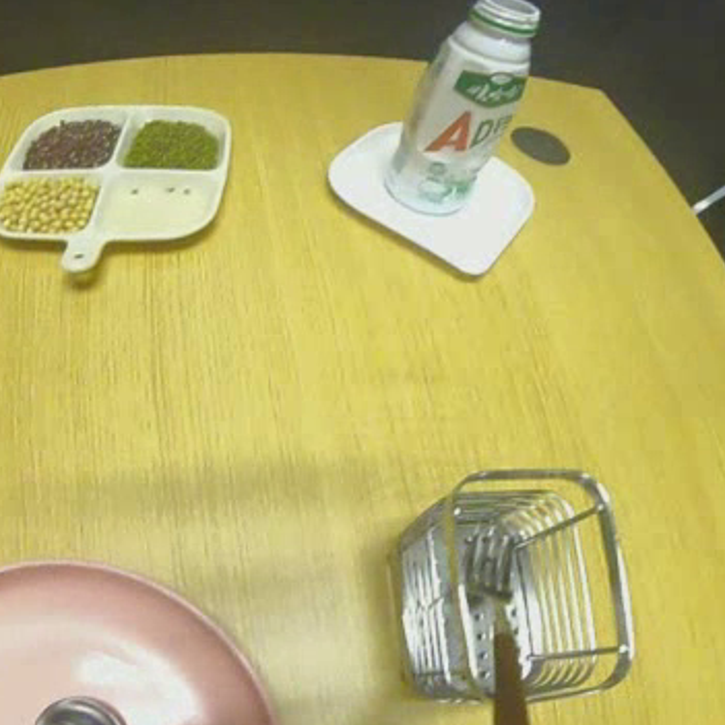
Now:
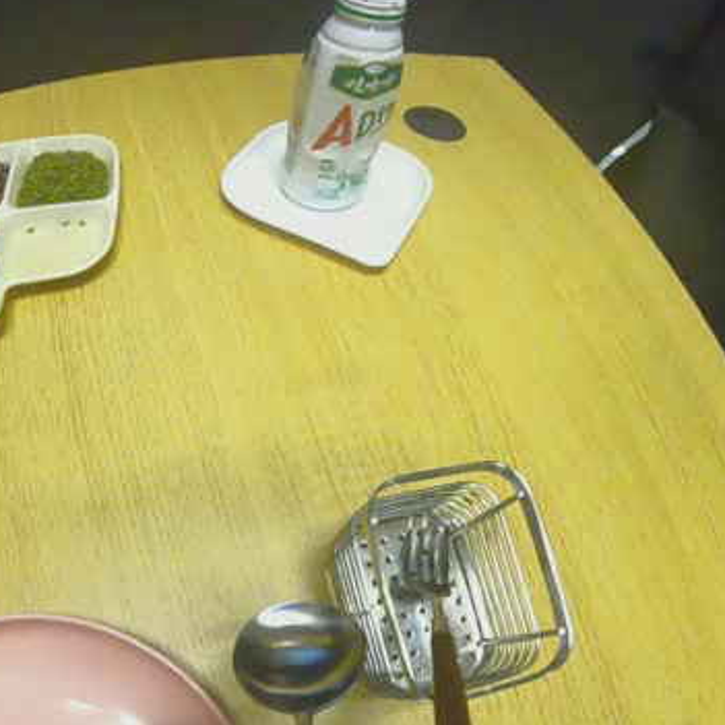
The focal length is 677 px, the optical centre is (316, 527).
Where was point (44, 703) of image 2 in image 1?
[79, 656]
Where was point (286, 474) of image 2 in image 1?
[359, 463]
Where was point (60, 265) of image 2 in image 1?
[160, 228]
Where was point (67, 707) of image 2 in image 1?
[102, 663]
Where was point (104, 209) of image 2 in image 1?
[210, 181]
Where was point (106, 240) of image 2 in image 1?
[209, 211]
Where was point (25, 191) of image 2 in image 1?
[134, 153]
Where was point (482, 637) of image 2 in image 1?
[532, 651]
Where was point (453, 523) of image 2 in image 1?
[520, 534]
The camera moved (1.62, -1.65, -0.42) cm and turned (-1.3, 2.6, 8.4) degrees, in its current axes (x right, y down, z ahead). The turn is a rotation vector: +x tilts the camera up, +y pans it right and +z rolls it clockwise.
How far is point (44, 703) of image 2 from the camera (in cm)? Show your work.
Same point in image 1: (79, 656)
Lens distortion: too large to triangulate
Depth by eye: about 29.3 cm
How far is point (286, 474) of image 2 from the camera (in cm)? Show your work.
Same point in image 1: (359, 463)
Lens distortion: too large to triangulate
Depth by eye: about 36.1 cm
